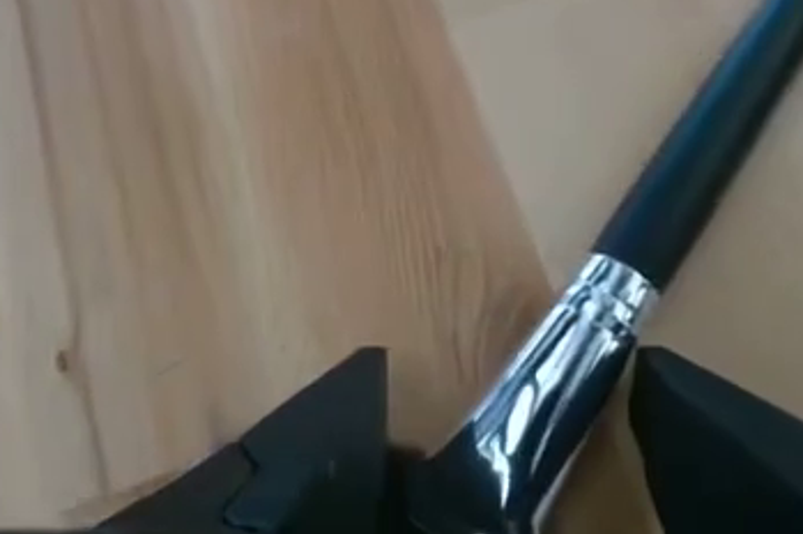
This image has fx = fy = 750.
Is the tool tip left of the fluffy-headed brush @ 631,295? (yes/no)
yes

